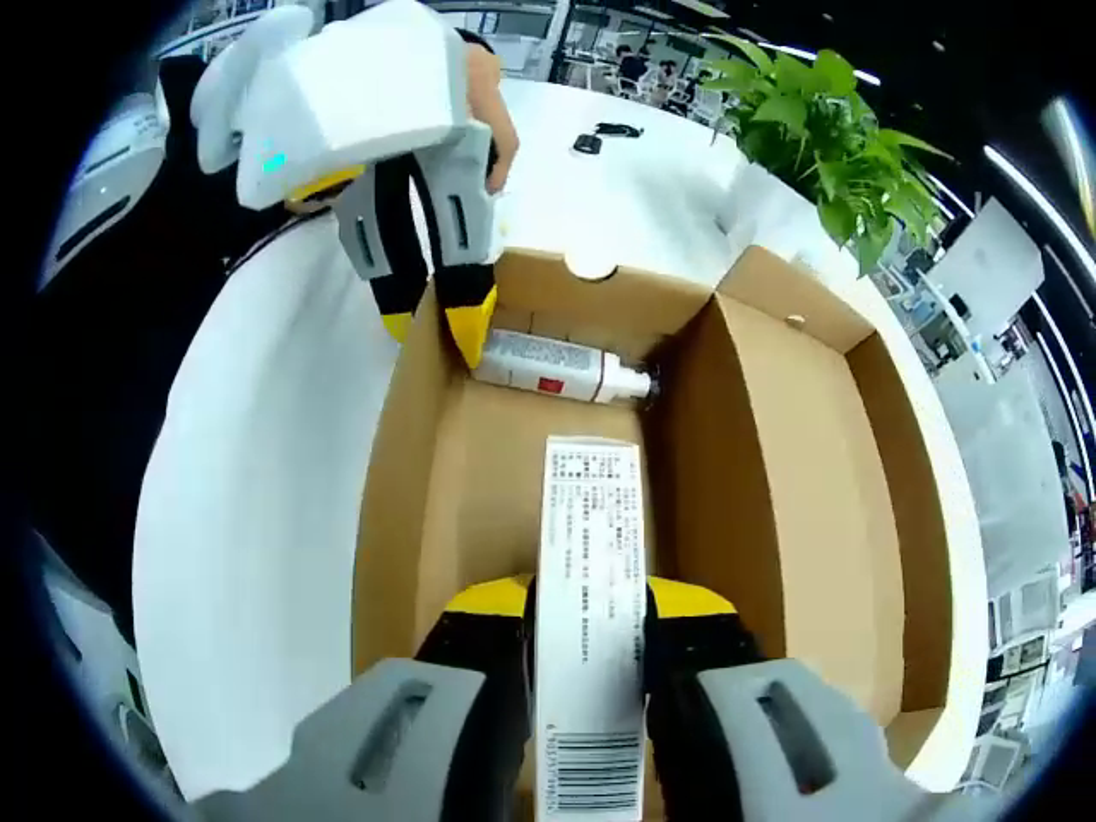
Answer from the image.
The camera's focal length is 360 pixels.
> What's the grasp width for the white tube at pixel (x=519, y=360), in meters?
About 0.031 meters.
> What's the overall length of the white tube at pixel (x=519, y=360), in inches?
About 3.9 inches.
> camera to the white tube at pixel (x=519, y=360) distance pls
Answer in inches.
About 7.8 inches.
